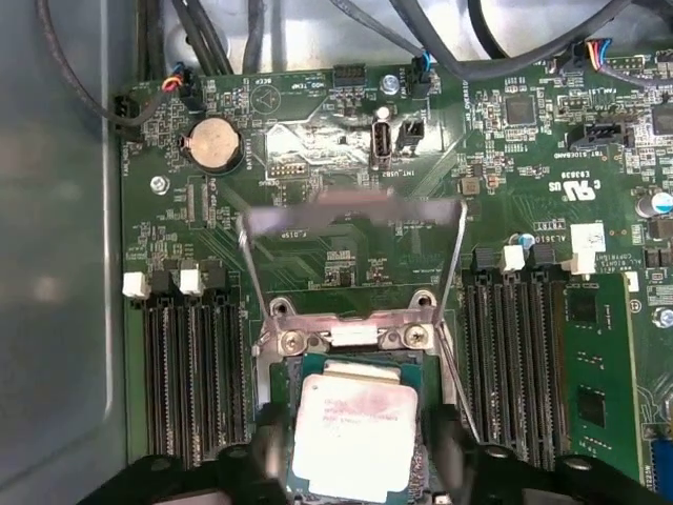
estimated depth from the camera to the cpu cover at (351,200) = 0.165 m
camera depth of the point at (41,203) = 0.126 m
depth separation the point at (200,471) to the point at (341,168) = 0.063 m
